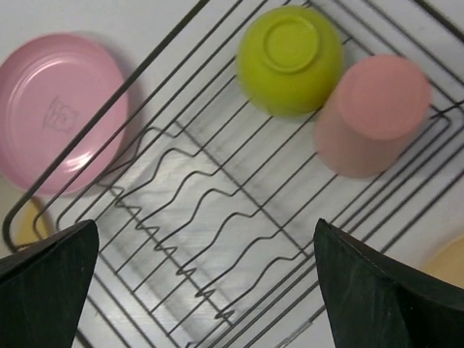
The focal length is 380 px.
Is the lime-green bowl nearer the camera than the pink plate, or is it the reverse?
Answer:
the lime-green bowl
Determine whether the lime-green bowl is wider than 6 centimeters.
Answer:
yep
I'd like to know the distance between the pink plate @ [58, 78] and the lime-green bowl @ [290, 52]. Round it.
Answer:
30 centimeters
